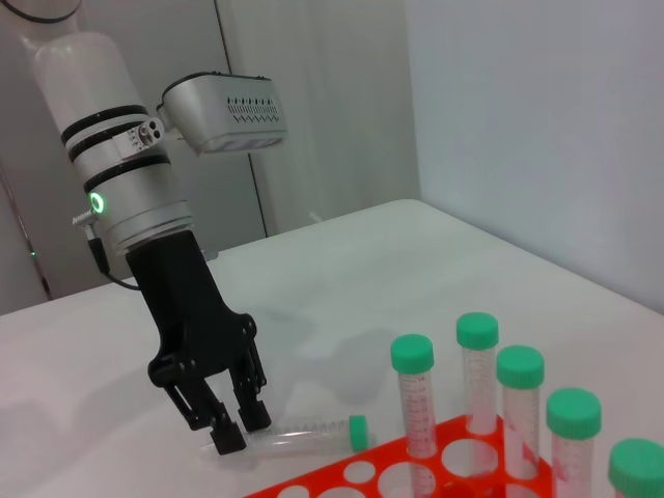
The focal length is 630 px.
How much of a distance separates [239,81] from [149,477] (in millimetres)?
265

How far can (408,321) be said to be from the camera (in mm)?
565

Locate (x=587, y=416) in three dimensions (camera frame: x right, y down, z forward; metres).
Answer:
(0.099, 0.066, 0.252)

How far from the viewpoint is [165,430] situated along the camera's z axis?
465 mm

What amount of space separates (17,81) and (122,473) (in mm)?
1413

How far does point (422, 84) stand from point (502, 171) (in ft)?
0.528

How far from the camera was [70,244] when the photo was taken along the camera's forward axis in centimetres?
173.1

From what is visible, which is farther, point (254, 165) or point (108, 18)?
point (254, 165)

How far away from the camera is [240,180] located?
1906mm

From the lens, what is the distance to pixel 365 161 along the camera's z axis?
129.4cm

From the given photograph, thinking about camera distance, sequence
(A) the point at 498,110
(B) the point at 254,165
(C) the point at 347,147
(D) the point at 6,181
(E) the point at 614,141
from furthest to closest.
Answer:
1. (B) the point at 254,165
2. (D) the point at 6,181
3. (C) the point at 347,147
4. (A) the point at 498,110
5. (E) the point at 614,141

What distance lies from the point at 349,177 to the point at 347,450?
101.5 centimetres

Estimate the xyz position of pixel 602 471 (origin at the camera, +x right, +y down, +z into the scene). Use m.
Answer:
(0.159, 0.133, 0.383)

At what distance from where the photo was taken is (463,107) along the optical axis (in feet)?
2.269

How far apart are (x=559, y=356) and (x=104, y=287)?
485 mm

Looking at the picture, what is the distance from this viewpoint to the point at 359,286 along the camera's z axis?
0.637 metres

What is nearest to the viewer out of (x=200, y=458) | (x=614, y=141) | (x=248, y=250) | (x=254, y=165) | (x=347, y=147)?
(x=200, y=458)

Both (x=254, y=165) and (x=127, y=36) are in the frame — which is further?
(x=254, y=165)

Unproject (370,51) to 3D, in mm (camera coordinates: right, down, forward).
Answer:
(57, -361, 1140)

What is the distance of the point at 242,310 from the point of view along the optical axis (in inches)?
24.37

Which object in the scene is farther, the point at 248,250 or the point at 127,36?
the point at 127,36

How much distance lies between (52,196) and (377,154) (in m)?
0.935

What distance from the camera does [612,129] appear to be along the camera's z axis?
51.7cm
